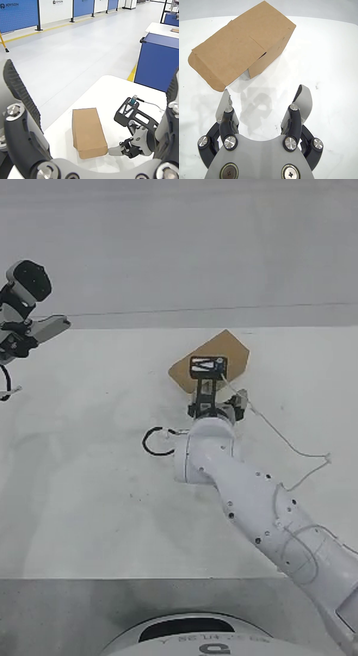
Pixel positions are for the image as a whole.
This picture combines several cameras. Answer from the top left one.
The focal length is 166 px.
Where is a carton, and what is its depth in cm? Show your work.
Location: (88, 131)
Edges: (83, 108), (92, 157)
Size in pixels = sqrt((92 - 83)^2 + (157 - 108)^2) = 50 px
Physical size: about 15.5 cm
Distance = focal length * physical size / size in pixels = 166 * 15.5 / 50 = 51.5 cm
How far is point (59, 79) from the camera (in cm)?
209.0
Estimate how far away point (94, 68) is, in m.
2.457
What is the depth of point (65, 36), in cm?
369.1
